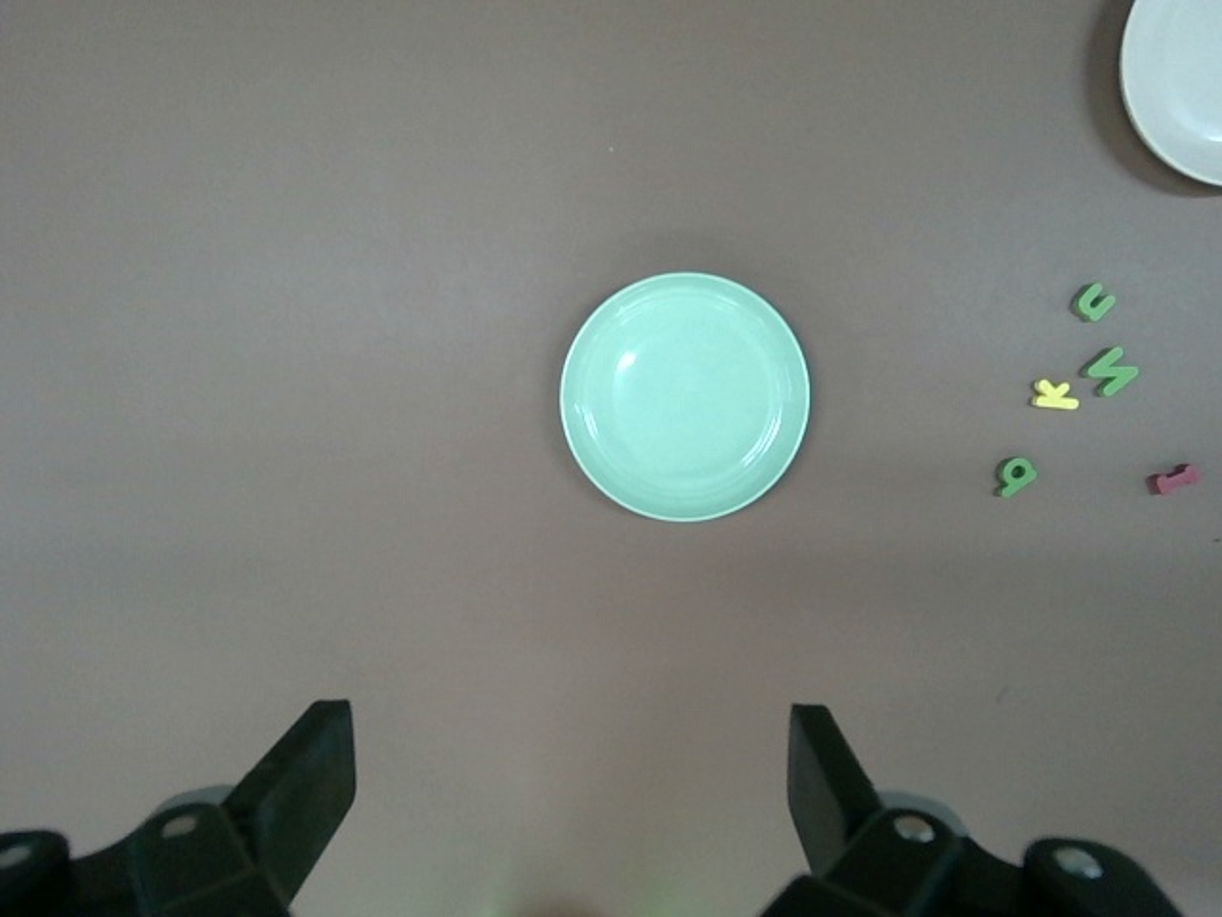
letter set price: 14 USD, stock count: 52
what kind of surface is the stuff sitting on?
Plain grey-brown tabletop
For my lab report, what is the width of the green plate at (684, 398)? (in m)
0.201 metres
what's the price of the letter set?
The letter set costs 14 USD.
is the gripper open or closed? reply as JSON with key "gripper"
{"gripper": "open"}
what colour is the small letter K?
The letter K is yellow.
